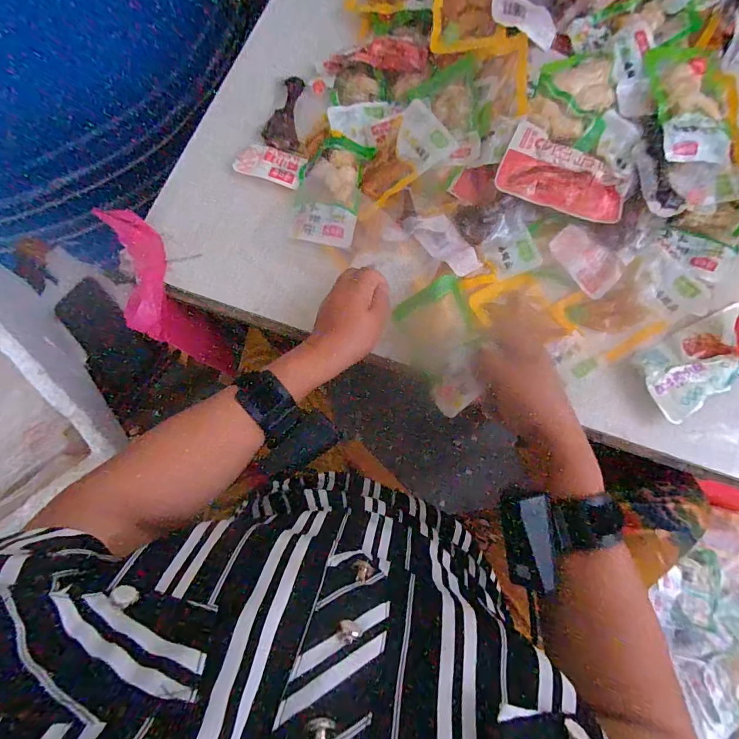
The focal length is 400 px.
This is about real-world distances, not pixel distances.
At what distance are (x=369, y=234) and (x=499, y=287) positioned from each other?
154mm

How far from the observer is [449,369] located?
1.202ft

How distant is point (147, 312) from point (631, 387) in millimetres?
520

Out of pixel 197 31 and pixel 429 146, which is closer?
pixel 429 146

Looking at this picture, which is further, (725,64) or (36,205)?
(36,205)

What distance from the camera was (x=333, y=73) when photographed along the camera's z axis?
0.511 metres

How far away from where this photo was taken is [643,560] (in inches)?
16.88

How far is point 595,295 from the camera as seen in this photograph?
438 mm

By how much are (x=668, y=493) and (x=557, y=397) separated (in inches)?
9.12

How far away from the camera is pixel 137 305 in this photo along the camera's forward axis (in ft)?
1.446

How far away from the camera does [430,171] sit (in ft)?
1.467

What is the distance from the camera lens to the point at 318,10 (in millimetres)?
540

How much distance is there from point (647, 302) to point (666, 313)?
0.83 inches

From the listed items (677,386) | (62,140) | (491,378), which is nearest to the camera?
(491,378)

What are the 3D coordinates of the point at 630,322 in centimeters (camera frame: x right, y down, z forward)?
(27.9, -5.0, 42.9)

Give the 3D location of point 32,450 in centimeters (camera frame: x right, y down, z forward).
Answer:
(-38.2, 9.2, 45.4)

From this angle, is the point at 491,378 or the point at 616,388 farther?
the point at 616,388

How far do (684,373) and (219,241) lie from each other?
20.24 inches

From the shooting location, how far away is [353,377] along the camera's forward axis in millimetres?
364

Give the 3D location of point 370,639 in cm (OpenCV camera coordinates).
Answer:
(0.1, 13.2, 19.6)

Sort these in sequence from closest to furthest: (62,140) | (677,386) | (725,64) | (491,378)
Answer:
1. (491,378)
2. (677,386)
3. (725,64)
4. (62,140)

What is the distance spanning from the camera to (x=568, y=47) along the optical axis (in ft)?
1.500
